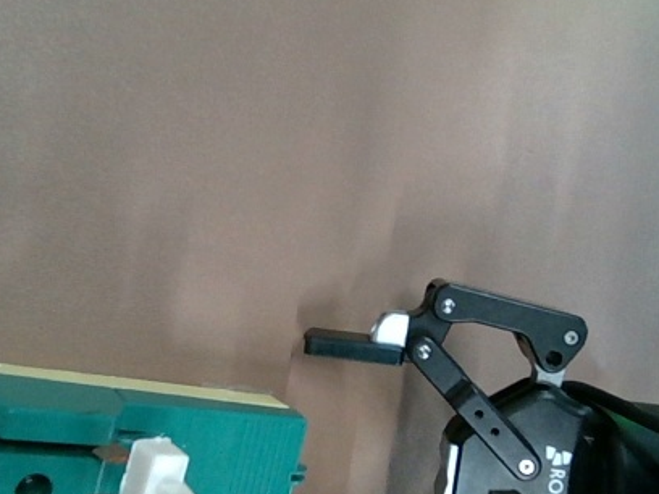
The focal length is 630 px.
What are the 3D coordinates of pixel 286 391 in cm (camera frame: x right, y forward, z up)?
(-1.7, 24.9, -5.8)

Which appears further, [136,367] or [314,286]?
[314,286]

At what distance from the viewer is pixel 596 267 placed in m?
0.355

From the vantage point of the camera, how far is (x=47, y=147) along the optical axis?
198 mm

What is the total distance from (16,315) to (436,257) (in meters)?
0.175

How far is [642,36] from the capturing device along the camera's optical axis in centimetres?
36.4

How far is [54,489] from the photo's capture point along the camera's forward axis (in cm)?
16.0

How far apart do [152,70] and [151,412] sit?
11.3 centimetres

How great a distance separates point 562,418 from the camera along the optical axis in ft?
0.703

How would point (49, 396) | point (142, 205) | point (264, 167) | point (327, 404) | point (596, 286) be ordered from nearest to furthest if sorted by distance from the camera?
1. point (49, 396)
2. point (142, 205)
3. point (264, 167)
4. point (327, 404)
5. point (596, 286)

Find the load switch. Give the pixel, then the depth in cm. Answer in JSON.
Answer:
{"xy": [100, 465], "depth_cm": 16.6}

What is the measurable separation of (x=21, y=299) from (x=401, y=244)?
0.499 feet

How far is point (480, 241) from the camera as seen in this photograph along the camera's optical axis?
0.303 meters

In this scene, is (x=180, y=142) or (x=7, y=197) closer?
(x=7, y=197)

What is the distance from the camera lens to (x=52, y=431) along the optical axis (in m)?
0.159

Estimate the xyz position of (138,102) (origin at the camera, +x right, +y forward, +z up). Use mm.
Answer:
(-64, 212, 48)

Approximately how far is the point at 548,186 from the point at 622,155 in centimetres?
6.8

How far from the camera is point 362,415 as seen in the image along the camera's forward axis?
270 millimetres
